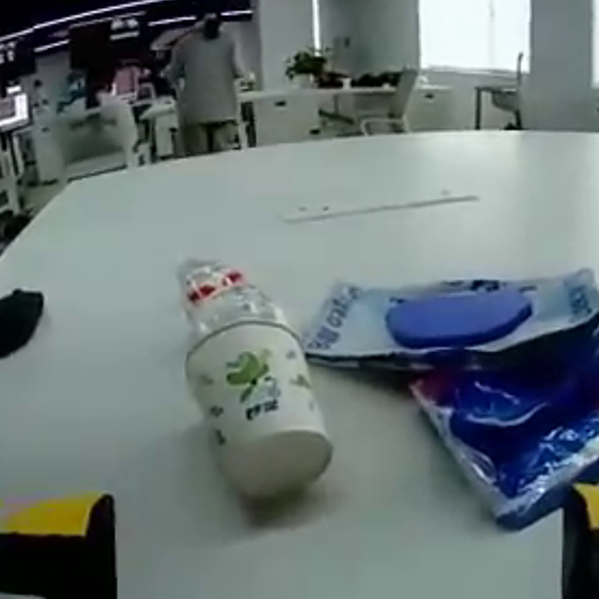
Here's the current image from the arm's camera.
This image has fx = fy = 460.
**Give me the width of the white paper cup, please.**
5.2 cm

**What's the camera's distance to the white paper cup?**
22.3 cm

